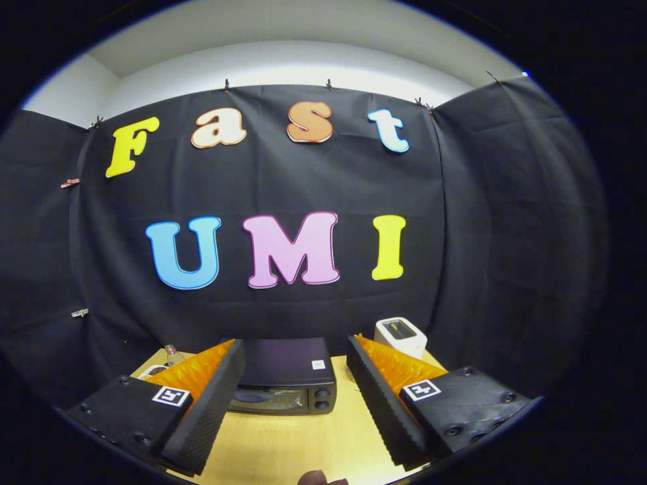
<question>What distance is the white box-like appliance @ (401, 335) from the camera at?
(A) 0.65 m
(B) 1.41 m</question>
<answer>A</answer>
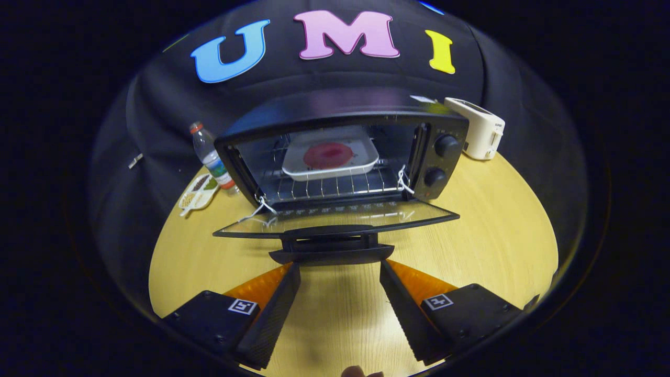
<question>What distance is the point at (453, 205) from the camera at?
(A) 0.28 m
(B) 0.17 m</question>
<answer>A</answer>
